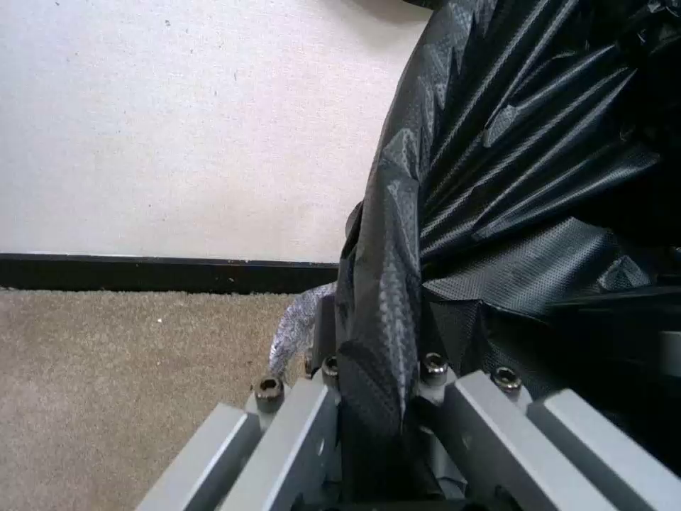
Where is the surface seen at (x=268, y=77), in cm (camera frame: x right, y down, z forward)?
(-9.2, -17.9, 45.1)

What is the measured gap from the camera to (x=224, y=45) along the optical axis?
422 mm

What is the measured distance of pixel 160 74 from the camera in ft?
1.397

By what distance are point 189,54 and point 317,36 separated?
0.158m

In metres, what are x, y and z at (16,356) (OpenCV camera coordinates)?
(-0.454, 0.102, 0.482)

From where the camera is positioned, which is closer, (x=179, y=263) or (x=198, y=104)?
(x=198, y=104)

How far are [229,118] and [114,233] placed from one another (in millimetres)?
230

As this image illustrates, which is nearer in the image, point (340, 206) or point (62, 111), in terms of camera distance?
point (62, 111)

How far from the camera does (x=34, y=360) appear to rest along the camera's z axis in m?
0.485

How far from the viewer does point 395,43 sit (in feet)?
1.493

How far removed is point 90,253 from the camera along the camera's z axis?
20.96 inches

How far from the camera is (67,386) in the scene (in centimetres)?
47.3

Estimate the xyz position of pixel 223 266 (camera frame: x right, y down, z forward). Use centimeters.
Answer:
(-19.5, 0.9, 58.6)

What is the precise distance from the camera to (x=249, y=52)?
43.2cm

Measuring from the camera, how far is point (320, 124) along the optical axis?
0.497m

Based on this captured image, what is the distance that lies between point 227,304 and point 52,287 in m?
0.272

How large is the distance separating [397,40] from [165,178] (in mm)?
354

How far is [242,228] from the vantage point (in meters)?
0.563

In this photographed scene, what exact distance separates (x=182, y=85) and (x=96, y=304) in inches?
12.30

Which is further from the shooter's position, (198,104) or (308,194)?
(308,194)

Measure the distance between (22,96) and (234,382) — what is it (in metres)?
0.377
